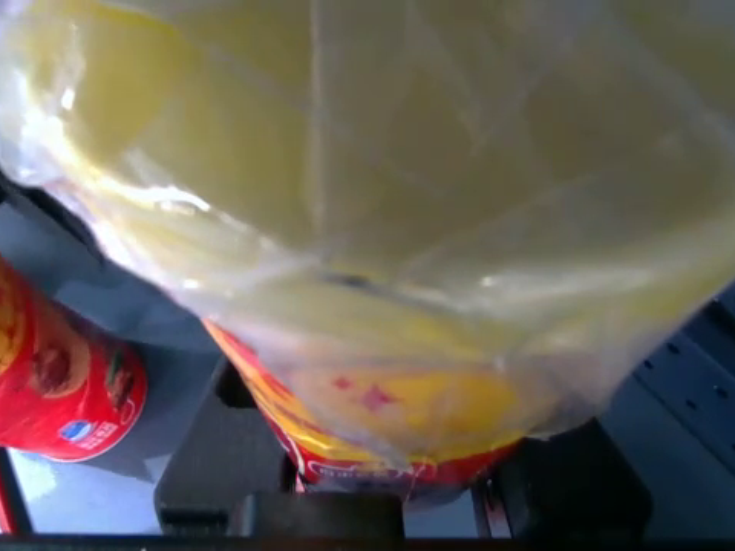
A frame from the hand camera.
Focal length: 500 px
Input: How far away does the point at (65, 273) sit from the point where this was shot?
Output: 11.5 inches.
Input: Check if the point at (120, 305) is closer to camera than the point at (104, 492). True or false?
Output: False.
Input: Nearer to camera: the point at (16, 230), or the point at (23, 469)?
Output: The point at (23, 469).
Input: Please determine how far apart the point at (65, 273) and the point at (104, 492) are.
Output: 5.3 inches.
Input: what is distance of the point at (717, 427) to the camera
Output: 9.9 inches.
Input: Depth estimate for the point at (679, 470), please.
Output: 10.1 inches.
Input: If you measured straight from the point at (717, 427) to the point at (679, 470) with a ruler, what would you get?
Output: 1.1 inches.
